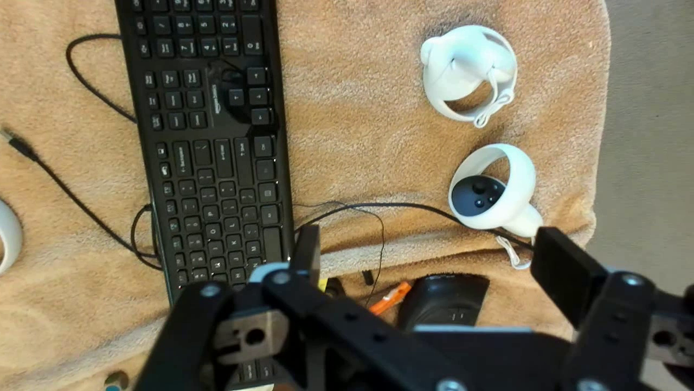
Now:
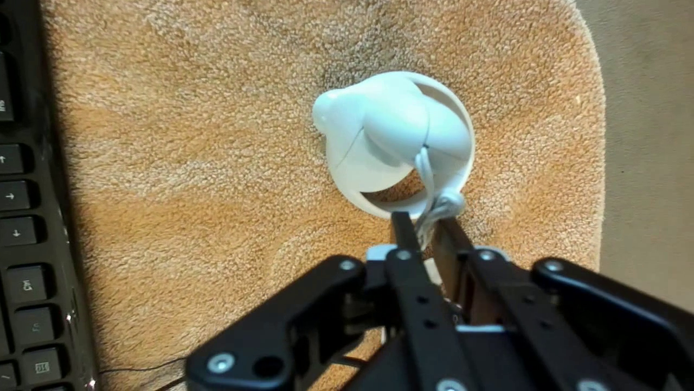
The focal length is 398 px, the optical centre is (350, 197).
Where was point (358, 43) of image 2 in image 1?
[447, 7]
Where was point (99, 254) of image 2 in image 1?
[290, 135]
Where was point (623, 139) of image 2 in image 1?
[659, 84]
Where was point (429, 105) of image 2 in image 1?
[495, 46]
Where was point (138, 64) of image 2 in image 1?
[320, 21]
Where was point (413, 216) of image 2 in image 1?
[474, 119]
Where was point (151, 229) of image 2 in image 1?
[319, 121]
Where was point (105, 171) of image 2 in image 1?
[298, 85]
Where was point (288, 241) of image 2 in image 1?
[395, 133]
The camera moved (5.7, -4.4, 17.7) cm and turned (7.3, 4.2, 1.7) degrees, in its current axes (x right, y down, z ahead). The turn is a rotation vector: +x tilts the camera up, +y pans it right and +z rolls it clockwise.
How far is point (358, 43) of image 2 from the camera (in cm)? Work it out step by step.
In image 1: (447, 7)
Lens distortion: small
With the camera's turn undone = (447, 7) rotated by (-7.3, -4.2, -1.7) degrees = (408, 66)
Parallax in x = 408 - 358 = 50 px
Pixels from centre = 408 - 350 = 58 px
Depth = (focal length · move right - pixels from centre · move ahead) / parallax = (398 · 5.7 - 58 · 17.7) / 50 = (2268.6 - 1026.6) / 50 = 1242 / 50 = 24.8 cm
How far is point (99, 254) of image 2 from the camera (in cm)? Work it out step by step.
In image 1: (290, 135)
Lens distortion: small
With the camera's turn undone = (290, 135) rotated by (-7.3, -4.2, -1.7) degrees = (260, 188)
Parallax in x = 260 - 99 = 161 px
Pixels from centre = 260 - 350 = -90 px
Depth = (focal length · move right - pixels from centre · move ahead) / parallax = (398 · 5.7 - (-90) · 17.7) / 161 = (2268.6 - (-1593)) / 161 = 3861.6 / 161 = 24.0 cm
